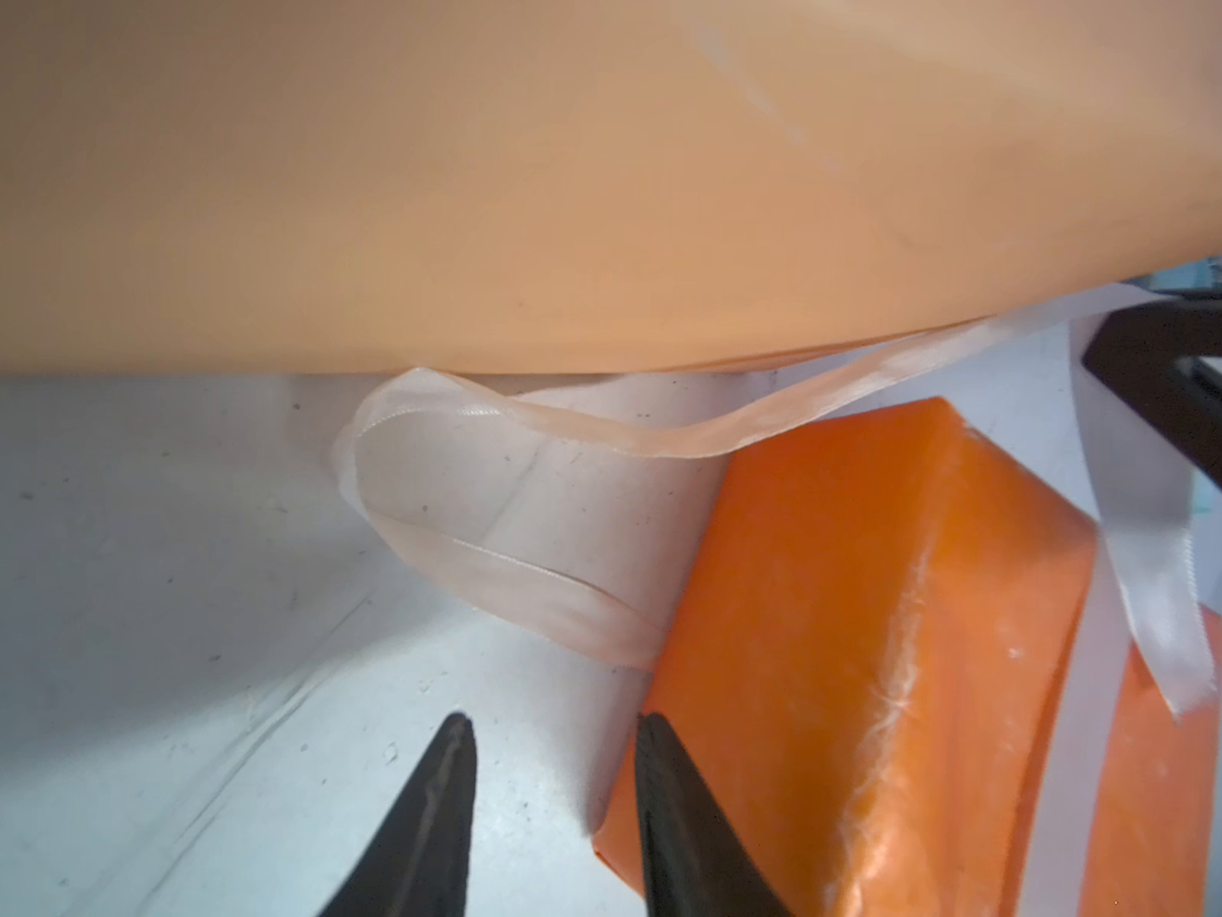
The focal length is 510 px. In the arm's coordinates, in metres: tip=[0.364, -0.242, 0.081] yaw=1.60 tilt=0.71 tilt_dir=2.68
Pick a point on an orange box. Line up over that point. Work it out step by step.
Orange box: pixel (874, 635)
Spot straight below the gripper: (485, 665)
Gap right in the picture ~ 0.065 m
Gap up in the picture ~ 0.016 m
Picture right, in the arm's axes = (cos(yaw), sin(yaw)) = (cos(1.60), sin(1.60)) = (-0.029, 1.000)
Picture up, in the arm's axes = (-sin(yaw), cos(yaw)) = (-1.000, -0.029)
Move = gap right * picture right + gap up * picture up = 0.065 * (-0.029, 1.000) + 0.016 * (-1.000, -0.029) = (-0.018, 0.065) m
New position = tip + move = (0.364, -0.242) + (-0.018, 0.065) = (0.346, -0.177) m
Length of the move = sqrt((-0.018)**2 + 0.065**2) = 0.067 m
Lined up already (within 0.02 m)? 0.067 >= 0.02, so no
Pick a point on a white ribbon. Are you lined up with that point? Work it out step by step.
White ribbon: pixel (476, 571)
Spot straight below the gripper: (485, 665)
Gap right in the picture ~ -0.003 m
Gap up in the picture ~ 0.026 m
Picture right, in the arm's axes = (cos(yaw), sin(yaw)) = (cos(1.60), sin(1.60)) = (-0.029, 1.000)
Picture up, in the arm's axes = (-sin(yaw), cos(yaw)) = (-1.000, -0.029)
Move = gap right * picture right + gap up * picture up = -0.003 * (-0.029, 1.000) + 0.026 * (-1.000, -0.029) = (-0.026, -0.004) m
New position = tip + move = (0.364, -0.242) + (-0.026, -0.004) = (0.338, -0.246) m
Length of the move = sqrt((-0.026)**2 + (-0.004)**2) = 0.026 m
Lined up (within 0.02 m)? 0.026 >= 0.02, so no
